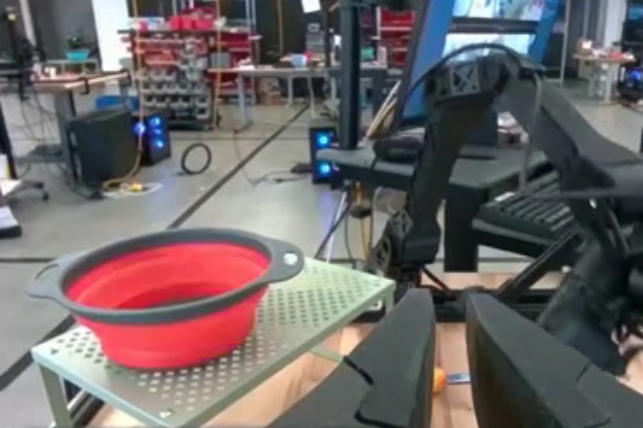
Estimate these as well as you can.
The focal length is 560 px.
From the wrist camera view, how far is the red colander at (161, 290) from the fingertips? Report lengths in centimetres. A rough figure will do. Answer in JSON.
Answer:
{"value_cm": 44}
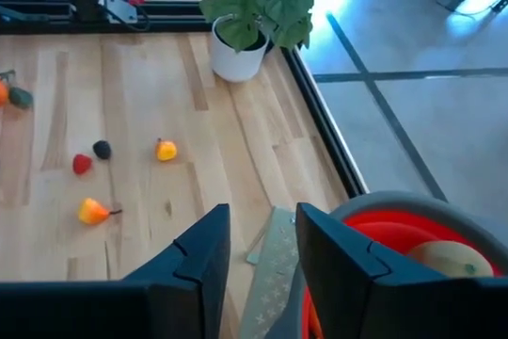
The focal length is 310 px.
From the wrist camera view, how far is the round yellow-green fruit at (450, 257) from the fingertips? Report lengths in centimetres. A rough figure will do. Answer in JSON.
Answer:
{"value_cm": 17}
